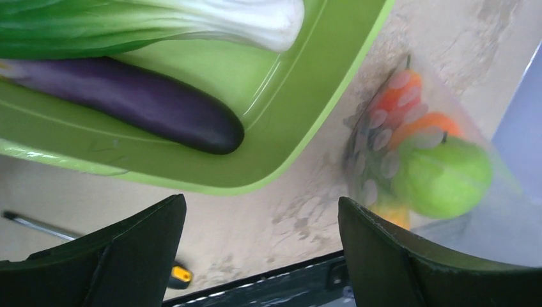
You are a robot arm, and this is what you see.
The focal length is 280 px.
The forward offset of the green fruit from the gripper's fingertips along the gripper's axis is 2.0 in.
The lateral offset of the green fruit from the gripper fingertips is 5.6 in to the right.
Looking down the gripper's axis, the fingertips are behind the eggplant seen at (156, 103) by 3.4 in.
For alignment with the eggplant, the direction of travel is left.
